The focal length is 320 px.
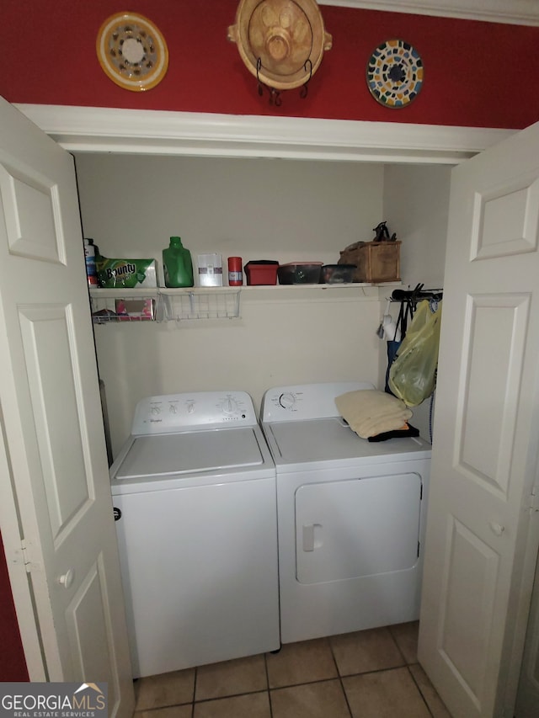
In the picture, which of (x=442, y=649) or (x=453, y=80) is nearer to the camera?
(x=453, y=80)

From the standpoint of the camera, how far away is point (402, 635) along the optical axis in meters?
1.70

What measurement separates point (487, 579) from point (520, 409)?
623 mm

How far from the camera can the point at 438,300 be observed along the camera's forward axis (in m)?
1.54

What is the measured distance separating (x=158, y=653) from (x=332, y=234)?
94.4 inches

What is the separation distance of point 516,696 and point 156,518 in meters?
1.54

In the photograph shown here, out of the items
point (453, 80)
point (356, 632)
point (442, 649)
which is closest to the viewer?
point (453, 80)

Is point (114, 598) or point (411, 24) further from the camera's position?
point (114, 598)

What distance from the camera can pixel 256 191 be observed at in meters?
1.96

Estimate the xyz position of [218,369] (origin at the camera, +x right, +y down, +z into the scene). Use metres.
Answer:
(-0.33, 0.07, 2.11)

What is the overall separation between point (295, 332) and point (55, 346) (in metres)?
1.46

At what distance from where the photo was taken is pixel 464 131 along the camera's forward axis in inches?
42.1

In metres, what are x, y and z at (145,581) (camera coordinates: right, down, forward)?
(-0.53, 0.96, 1.39)

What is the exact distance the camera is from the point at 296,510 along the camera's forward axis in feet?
4.82

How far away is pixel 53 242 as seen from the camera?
927 millimetres

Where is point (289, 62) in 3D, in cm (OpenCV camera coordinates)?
(5, -82, 89)

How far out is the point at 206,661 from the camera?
1.49 meters

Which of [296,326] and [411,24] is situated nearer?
[411,24]

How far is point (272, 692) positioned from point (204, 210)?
8.12 ft

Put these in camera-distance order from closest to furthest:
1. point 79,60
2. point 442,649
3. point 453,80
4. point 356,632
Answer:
1. point 79,60
2. point 453,80
3. point 442,649
4. point 356,632

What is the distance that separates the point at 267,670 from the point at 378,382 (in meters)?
1.71

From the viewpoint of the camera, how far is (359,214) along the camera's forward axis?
2090mm

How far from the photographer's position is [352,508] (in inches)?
59.2
